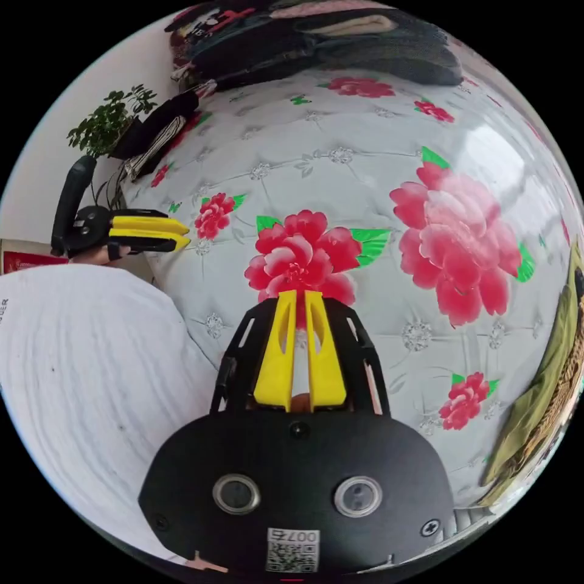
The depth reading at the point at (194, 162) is 30.9 cm.
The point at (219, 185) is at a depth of 26.9 cm.
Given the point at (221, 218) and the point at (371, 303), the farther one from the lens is the point at (221, 218).
